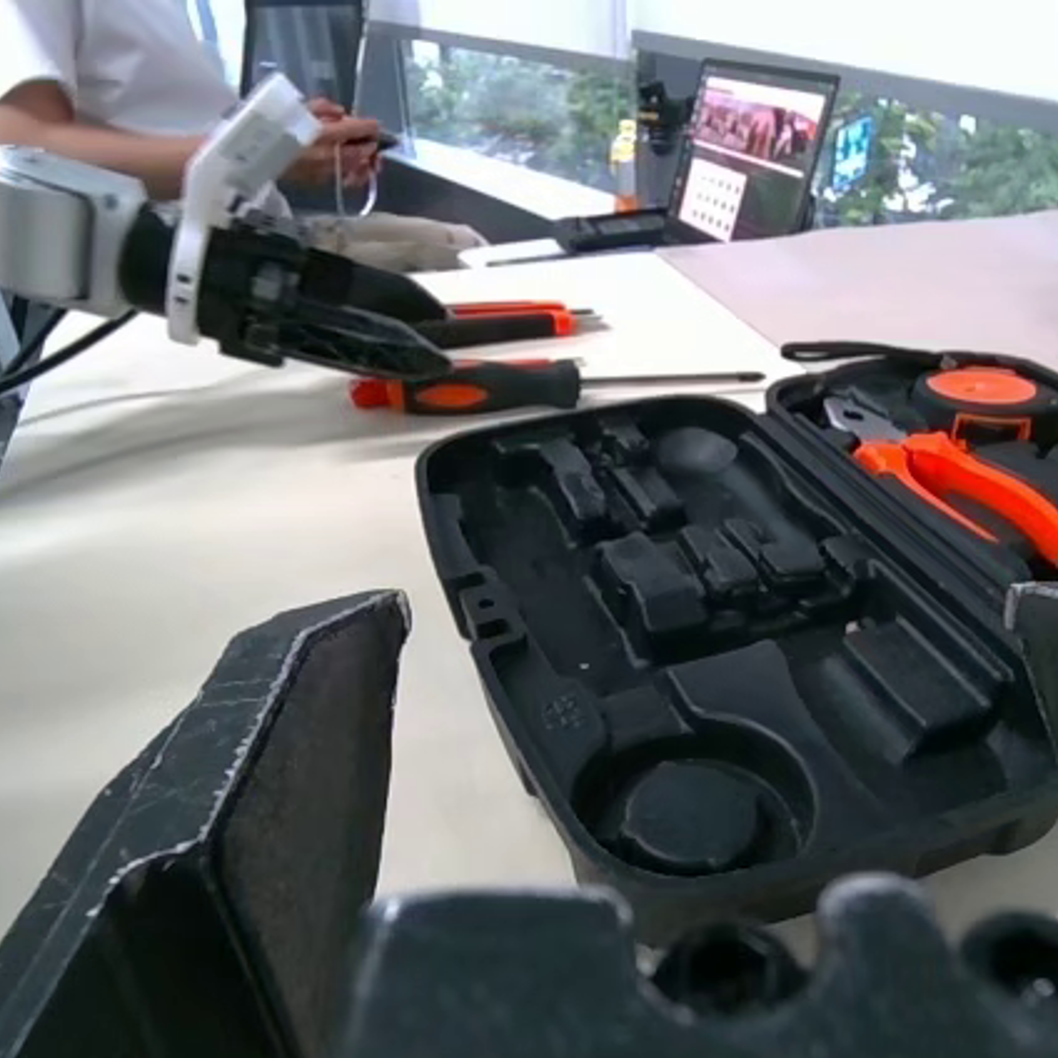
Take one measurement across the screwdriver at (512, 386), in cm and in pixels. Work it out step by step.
Actual size: about 21.5 cm
Edge pixels: (352, 392), (764, 378)
Size in pixels = sqrt((764 - 352)^2 + (392 - 378)^2) = 412 px
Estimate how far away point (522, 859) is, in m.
0.257
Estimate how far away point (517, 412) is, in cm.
47.3
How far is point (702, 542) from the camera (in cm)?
34.0
